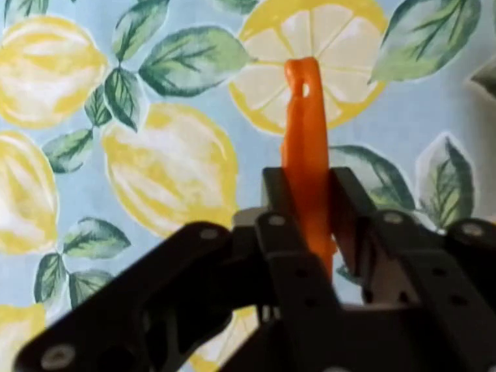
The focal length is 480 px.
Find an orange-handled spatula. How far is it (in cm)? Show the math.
Pixel: (306, 150)
Opposite edges: (283, 169), (328, 166)
Span in pixels = √((328 − 283)² + (169 − 166)²) = 45 px
Physical span ≈ 1.5 cm
Depth = focal length × physical span ÷ span in pixels = 480 × 1.5 ÷ 45 = 16.0 cm
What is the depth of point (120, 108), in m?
0.263
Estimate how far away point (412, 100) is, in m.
0.208
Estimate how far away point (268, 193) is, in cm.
14.9
